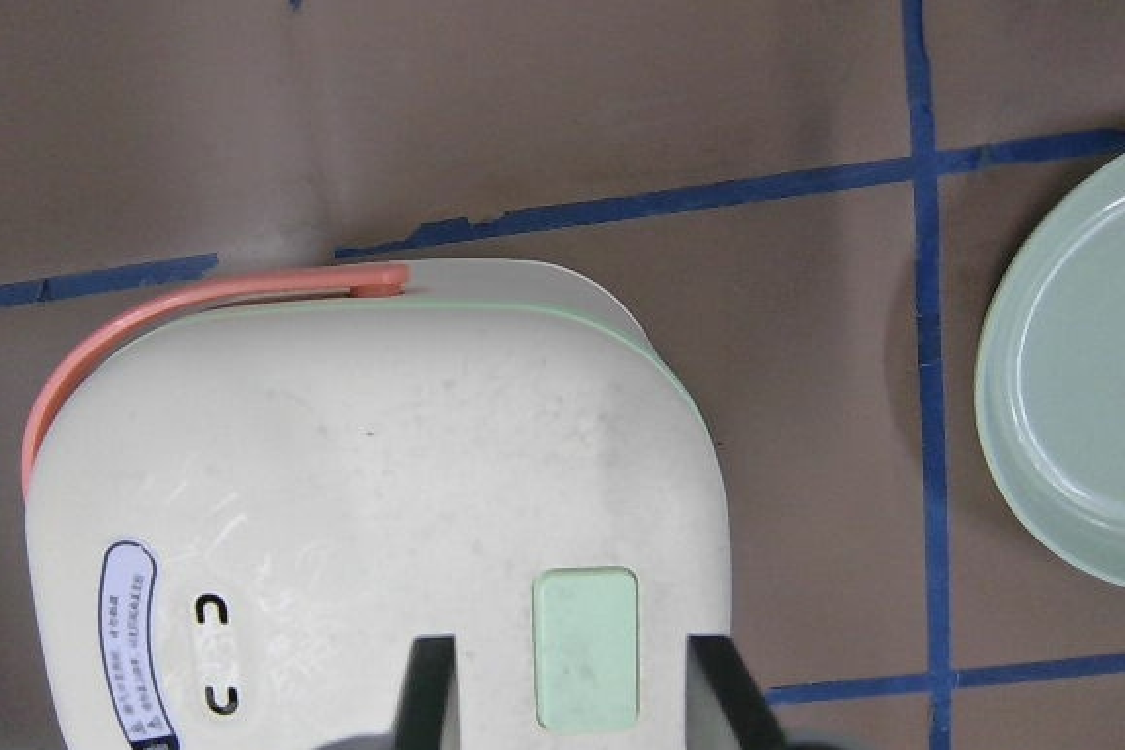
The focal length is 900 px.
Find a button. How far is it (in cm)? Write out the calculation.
Position in the image: (587, 643)
Opposite edges: (535, 650), (638, 650)
Span in the image = 638 - 535 = 103 px
Real span ~ 2.6 cm
Distance from the camera = focal length * real span / span in the image = 900 * 2.6 / 103 = 22.7 cm
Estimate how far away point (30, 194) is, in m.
0.39
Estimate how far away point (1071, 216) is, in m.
0.36
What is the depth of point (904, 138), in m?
0.37
